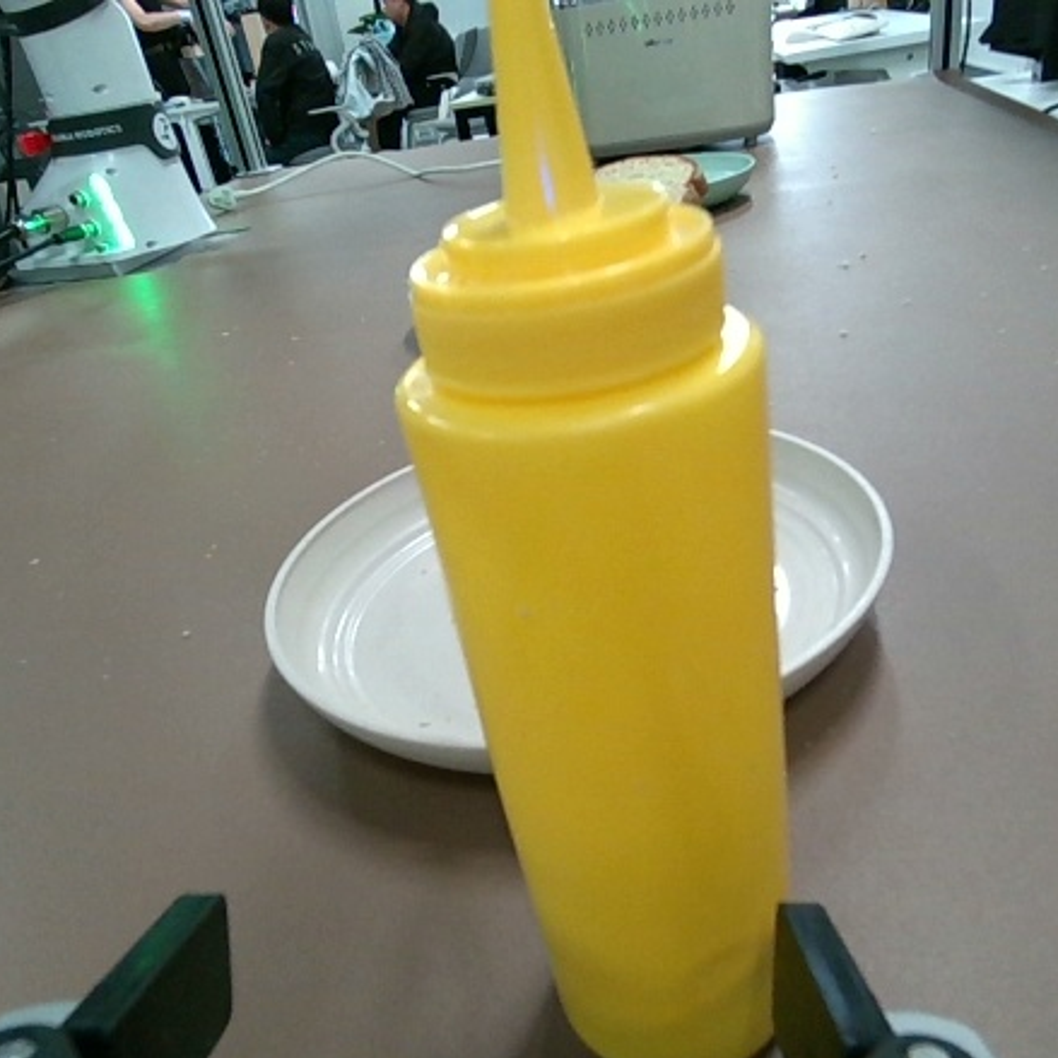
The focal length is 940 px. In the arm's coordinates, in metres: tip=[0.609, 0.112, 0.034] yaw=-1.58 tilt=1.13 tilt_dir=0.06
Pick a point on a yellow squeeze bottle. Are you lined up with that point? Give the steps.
Yellow squeeze bottle: pixel (584, 420)
Where the gripper would land if it went straight down: (547, 1044)
Error right in the picture ~ 0.027 m
Error up in the picture ~ -0.015 m (as if seen from straight overhead; perspective puts the point's pixel above the landing spot)
Picture right, in the arm's axes = (cos(yaw), sin(yaw)) = (cos(-1.58), sin(-1.58)) = (-0.009, -1.000)
Picture up, in the arm's axes = (-sin(yaw), cos(yaw)) = (1.000, -0.009)
Move = error right * picture right + error up * picture up = 0.027 * (-0.009, -1.000) + (-0.015) * (1.000, -0.009) = (-0.015, -0.027) m
Target = tip + move = (0.609, 0.112) + (-0.015, -0.027) = (0.594, 0.085) m
Distance to move = sqrt((-0.015)**2 + (-0.027)**2) = 0.031 m
Lined up (within 0.02 m)? 0.031 >= 0.02, so no
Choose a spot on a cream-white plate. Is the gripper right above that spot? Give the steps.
Cream-white plate: pixel (360, 625)
Where the gripper would land if it went straight down: (547, 1044)
Error right in the picture ~ -0.060 m
Error up in the picture ~ 0.146 m
Picture right, in the arm's axes = (cos(yaw), sin(yaw)) = (cos(-1.58), sin(-1.58)) = (-0.009, -1.000)
Picture up, in the arm's axes = (-sin(yaw), cos(yaw)) = (1.000, -0.009)
Move = error right * picture right + error up * picture up = -0.060 * (-0.009, -1.000) + 0.146 * (1.000, -0.009) = (0.147, 0.059) m
Target = tip + move = (0.609, 0.112) + (0.147, 0.059) = (0.756, 0.171) m
Distance to move = sqrt(0.147**2 + 0.059**2) = 0.158 m
Lined up (within 0.02 m)? 0.158 >= 0.02, so no
